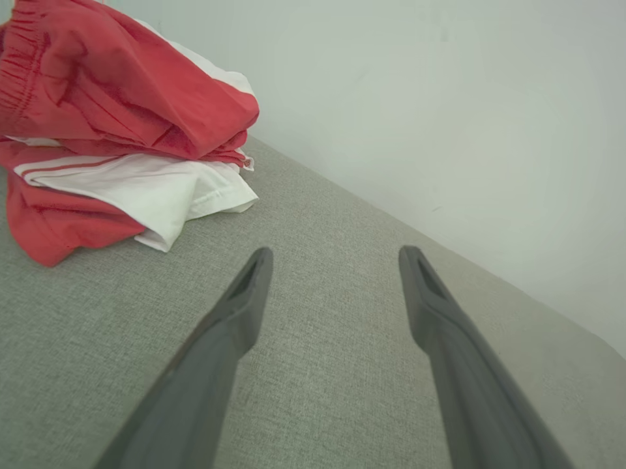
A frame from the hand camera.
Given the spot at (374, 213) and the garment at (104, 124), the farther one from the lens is the spot at (374, 213).
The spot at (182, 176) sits 236 millimeters from the camera.
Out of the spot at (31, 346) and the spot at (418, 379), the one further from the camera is the spot at (418, 379).
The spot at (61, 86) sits 180 millimeters from the camera.
